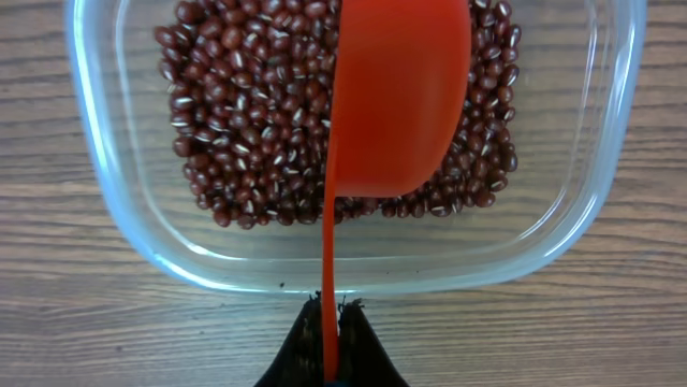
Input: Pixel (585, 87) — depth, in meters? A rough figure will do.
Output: 0.17 meters
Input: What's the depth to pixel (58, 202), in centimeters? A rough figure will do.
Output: 18 centimeters
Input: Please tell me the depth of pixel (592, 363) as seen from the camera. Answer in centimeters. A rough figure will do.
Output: 23 centimeters
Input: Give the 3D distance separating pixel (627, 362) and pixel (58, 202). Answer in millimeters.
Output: 355 millimeters
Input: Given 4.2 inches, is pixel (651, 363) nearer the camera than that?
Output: No
